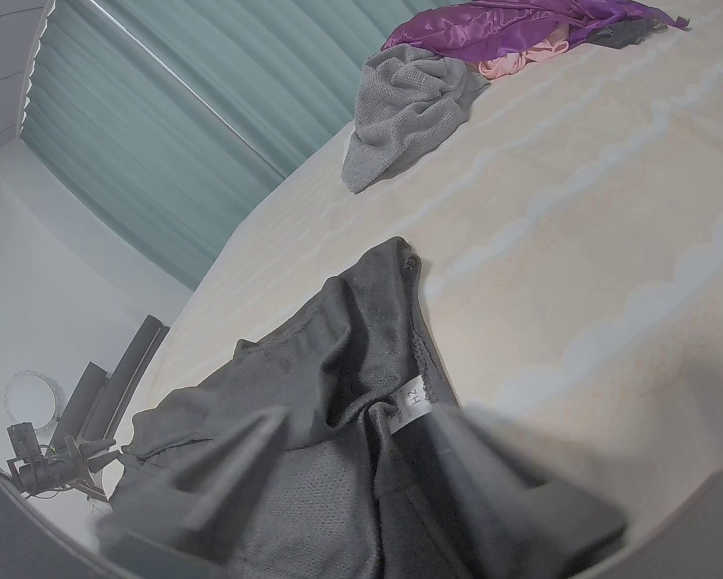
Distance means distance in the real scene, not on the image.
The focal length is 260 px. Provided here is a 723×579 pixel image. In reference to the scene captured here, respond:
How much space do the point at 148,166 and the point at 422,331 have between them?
2247 millimetres

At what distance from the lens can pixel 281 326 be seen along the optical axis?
0.224 meters

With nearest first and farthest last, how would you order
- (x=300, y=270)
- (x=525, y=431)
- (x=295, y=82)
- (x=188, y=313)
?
(x=525, y=431) → (x=300, y=270) → (x=188, y=313) → (x=295, y=82)

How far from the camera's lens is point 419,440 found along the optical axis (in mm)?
95

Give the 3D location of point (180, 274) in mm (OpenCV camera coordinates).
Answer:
(-1767, -133, 2215)

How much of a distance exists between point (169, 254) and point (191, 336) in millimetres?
2105

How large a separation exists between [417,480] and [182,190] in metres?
2.175

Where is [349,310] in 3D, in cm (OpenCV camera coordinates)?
(-0.7, 1.3, 16.3)

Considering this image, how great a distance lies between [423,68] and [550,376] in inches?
12.37

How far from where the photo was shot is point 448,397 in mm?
104

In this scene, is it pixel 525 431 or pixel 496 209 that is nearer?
pixel 525 431

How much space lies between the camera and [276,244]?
1.485 ft

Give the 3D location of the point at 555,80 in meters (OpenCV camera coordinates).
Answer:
(0.196, -0.204, 0.176)

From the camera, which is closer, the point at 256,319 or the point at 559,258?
the point at 559,258

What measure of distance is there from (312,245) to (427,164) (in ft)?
0.536

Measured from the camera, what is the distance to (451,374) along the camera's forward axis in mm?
111

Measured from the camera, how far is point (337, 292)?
6.79 inches

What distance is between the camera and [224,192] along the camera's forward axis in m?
1.633

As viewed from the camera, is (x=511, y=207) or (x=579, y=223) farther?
(x=511, y=207)

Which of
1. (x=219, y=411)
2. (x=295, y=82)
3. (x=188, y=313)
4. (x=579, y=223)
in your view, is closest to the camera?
(x=579, y=223)

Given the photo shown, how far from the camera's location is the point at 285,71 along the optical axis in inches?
43.57

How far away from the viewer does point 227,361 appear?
0.286 meters

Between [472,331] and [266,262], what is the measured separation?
1.261 ft
